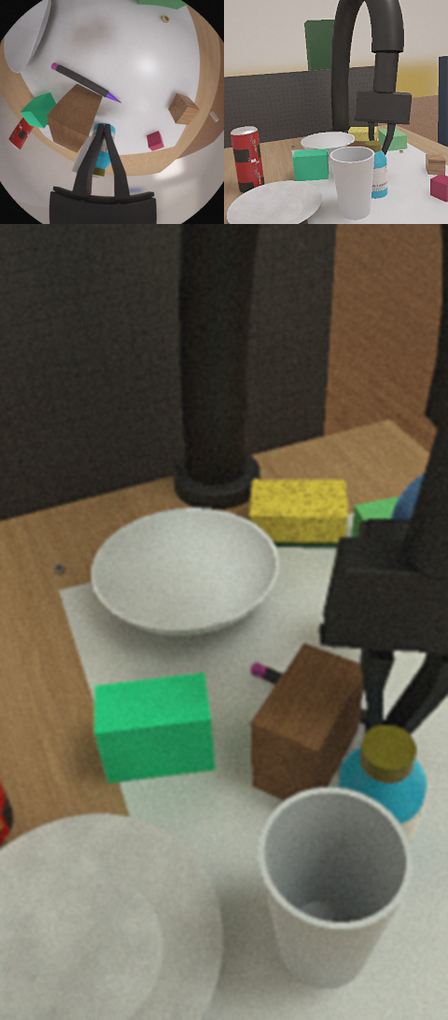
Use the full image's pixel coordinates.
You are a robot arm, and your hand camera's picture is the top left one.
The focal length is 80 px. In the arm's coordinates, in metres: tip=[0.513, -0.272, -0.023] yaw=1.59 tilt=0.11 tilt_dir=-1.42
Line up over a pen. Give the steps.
Pen: pixel (83, 81)
Where the gripper would land: (107, 114)
Gap right in the image ≈ -0.030 m
Gap up in the image ≈ 0.066 m
Image right, in the arm's axes = (cos(yaw), sin(yaw)) = (cos(1.59), sin(1.59)) = (-0.019, 1.000)
Image up, in the arm's axes = (-sin(yaw), cos(yaw)) = (-1.000, -0.019)
Move = gap right × image right + gap up × image up = -0.030 × (-0.019, 1.000) + 0.066 × (-1.000, -0.019) = (-0.065, -0.031) m
Target = tip + move = (0.513, -0.272) + (-0.065, -0.031) = (0.448, -0.303) m
Distance to move = √((-0.065)² + (-0.031)²) = 0.072 m
Already lined up (within 0.02 m)? 0.072 ≥ 0.02, so no
